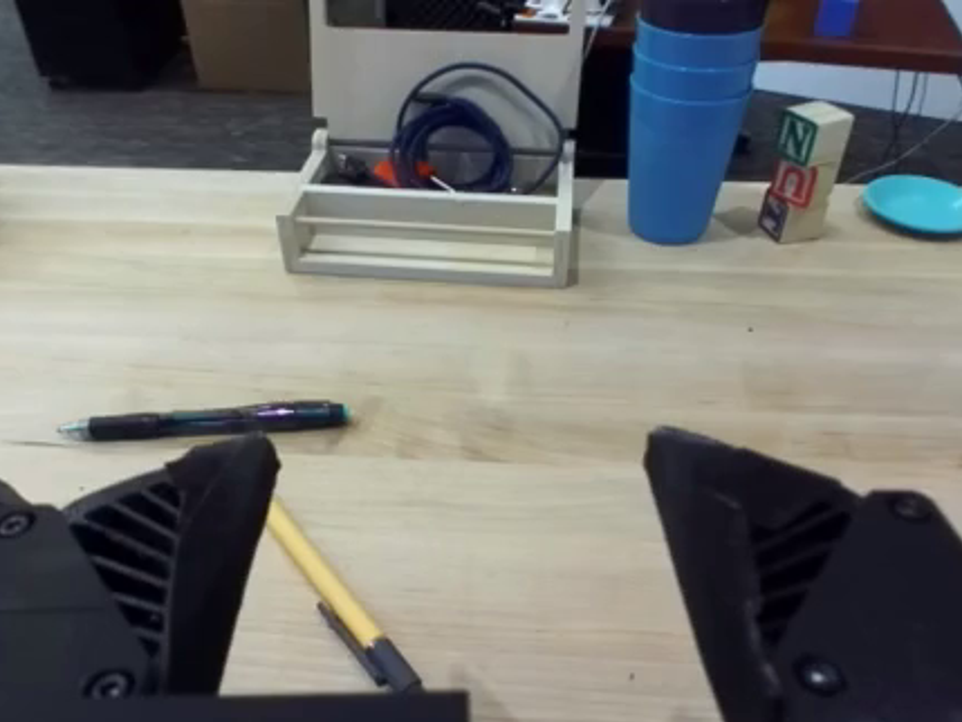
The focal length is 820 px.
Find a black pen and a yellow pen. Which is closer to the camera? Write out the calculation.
Black pen: at (299, 415), depth ≈ 41.4 cm
Yellow pen: at (348, 619), depth ≈ 32.5 cm
Comparison: 32.5 < 41.4
Answer: yellow pen
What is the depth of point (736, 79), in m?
0.478
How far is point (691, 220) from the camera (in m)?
0.545
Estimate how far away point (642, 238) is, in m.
0.565
